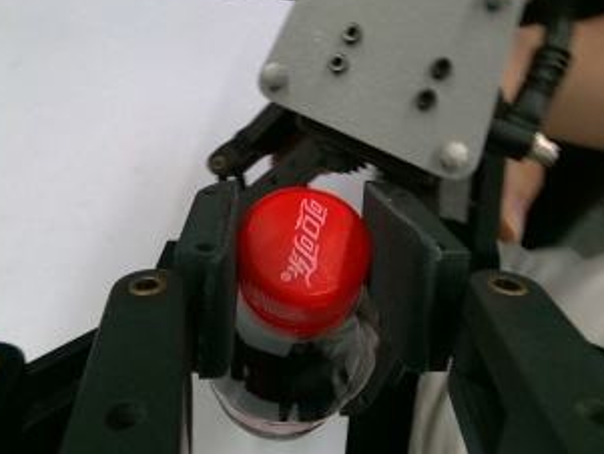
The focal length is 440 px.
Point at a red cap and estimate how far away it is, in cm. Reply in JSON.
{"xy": [304, 246], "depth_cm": 9.7}
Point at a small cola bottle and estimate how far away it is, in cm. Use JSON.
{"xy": [302, 366], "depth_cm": 11.7}
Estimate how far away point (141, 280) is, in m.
0.08
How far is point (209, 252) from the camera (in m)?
0.08
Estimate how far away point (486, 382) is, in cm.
7.3
